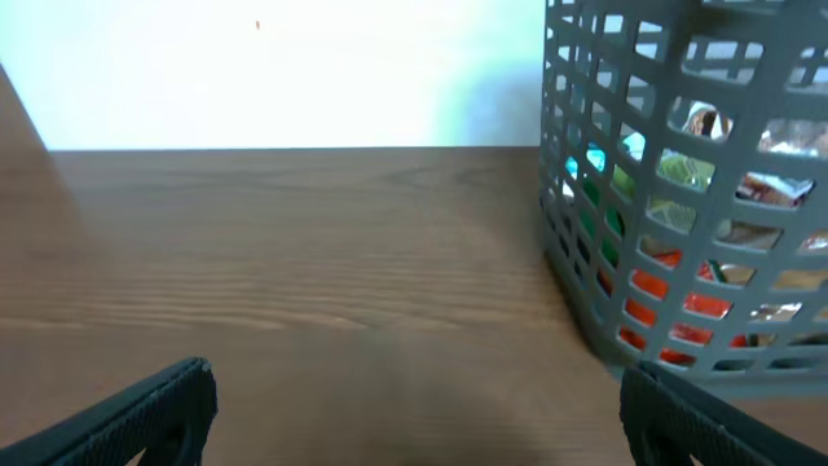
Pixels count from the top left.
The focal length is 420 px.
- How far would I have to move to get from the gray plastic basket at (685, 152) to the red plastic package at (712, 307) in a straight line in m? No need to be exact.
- The distance separating the gray plastic basket at (685, 152) and the red plastic package at (712, 307) is roughly 0.10 m.
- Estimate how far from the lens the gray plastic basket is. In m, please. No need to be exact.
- Judging by eye, the gray plastic basket is 0.17 m from the camera.
